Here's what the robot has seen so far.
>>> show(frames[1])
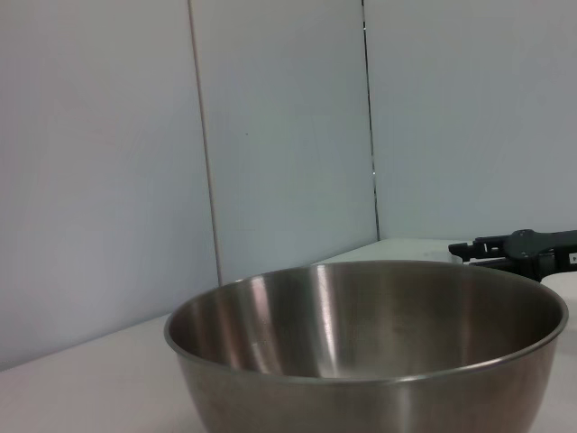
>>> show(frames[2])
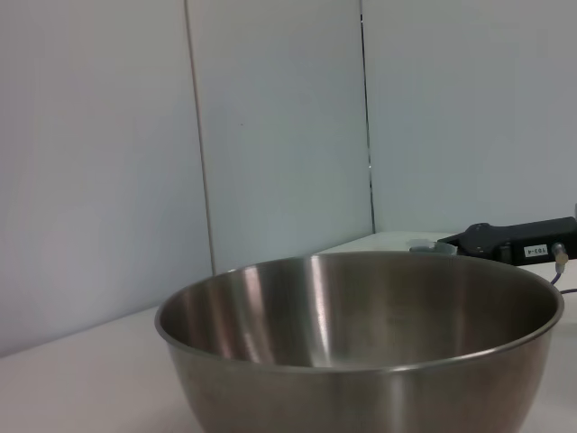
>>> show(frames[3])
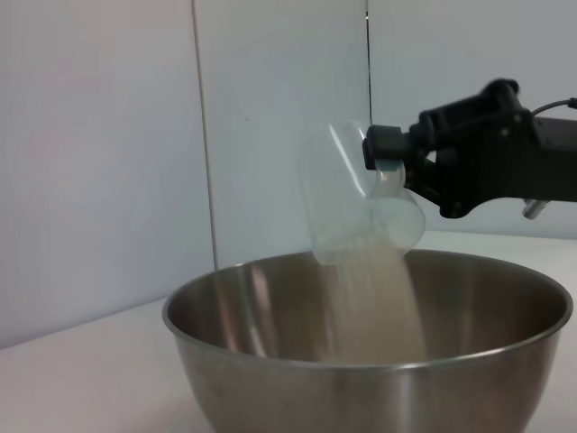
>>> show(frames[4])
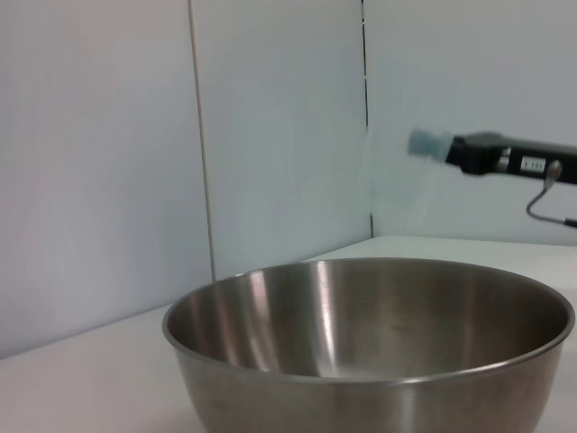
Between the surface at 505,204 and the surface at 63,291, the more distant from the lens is the surface at 505,204.
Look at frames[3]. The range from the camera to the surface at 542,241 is 79 cm.
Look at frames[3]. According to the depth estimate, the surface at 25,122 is 52 cm from the camera.
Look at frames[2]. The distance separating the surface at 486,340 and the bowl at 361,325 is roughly 9 cm.
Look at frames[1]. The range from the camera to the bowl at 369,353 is 41 cm.
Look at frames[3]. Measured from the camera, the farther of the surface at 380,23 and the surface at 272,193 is the surface at 380,23.
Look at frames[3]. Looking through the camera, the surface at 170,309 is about 32 cm away.
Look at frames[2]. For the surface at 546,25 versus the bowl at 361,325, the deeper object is the surface at 546,25.
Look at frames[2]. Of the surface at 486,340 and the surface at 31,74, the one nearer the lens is the surface at 486,340.
